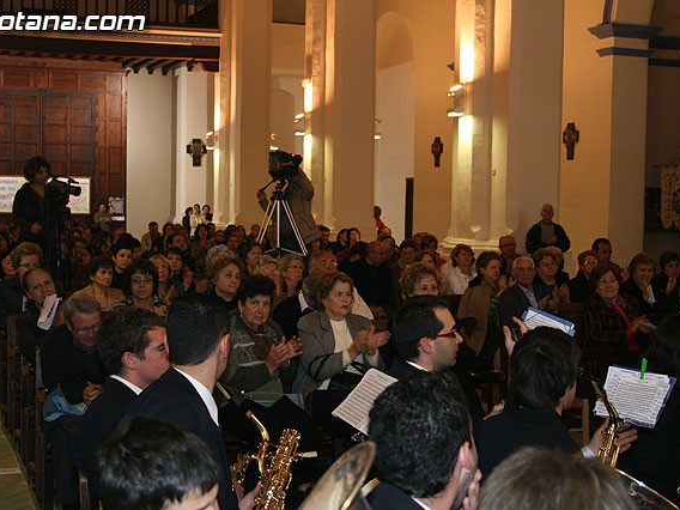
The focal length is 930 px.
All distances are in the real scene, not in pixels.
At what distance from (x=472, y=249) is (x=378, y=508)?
343 inches

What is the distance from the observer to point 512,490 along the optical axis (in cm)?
164

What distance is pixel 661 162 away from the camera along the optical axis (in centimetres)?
1590

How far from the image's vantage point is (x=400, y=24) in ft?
74.7

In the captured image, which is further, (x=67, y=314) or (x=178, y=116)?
(x=178, y=116)

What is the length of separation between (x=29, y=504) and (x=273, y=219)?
7254 millimetres

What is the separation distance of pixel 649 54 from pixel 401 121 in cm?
956

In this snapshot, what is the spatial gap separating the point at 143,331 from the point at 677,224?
13079 millimetres

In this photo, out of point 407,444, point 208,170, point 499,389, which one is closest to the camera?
point 407,444

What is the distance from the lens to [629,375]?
3.87m

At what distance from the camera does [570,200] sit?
15955mm

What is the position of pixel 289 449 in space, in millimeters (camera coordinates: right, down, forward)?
(-206, 788, 3772)

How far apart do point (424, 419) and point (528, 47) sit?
29.1 ft

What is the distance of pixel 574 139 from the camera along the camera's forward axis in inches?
620

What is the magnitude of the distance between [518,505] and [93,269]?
631 cm

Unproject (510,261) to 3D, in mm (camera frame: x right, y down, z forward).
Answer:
(1928, 74, 10502)

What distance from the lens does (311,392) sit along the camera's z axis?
5.85 m

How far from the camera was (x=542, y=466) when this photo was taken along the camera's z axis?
166 centimetres

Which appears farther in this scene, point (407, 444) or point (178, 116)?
point (178, 116)

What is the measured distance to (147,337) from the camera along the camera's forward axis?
3.97 metres

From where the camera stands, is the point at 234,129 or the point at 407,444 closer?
the point at 407,444

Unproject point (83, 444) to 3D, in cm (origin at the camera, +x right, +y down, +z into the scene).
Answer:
(-108, 80, 392)

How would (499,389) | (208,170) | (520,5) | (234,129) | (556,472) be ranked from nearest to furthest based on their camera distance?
(556,472) → (499,389) → (520,5) → (234,129) → (208,170)
